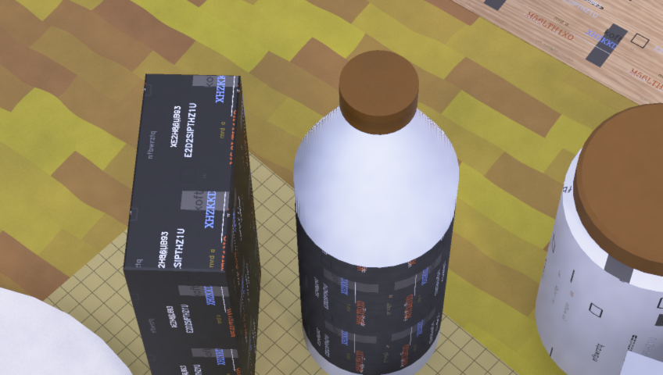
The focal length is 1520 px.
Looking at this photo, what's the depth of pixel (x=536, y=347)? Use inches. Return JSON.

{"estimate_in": 29.3}

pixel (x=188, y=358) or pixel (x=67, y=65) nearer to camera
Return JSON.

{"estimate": "pixel (x=188, y=358)"}

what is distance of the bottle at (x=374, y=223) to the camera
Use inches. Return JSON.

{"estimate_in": 23.7}

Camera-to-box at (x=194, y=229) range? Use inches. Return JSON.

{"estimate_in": 22.8}

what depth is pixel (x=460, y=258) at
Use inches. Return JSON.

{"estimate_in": 30.3}

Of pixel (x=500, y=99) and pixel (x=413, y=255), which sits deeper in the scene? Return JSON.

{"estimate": "pixel (x=500, y=99)"}

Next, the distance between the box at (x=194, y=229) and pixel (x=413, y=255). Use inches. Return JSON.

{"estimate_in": 3.9}

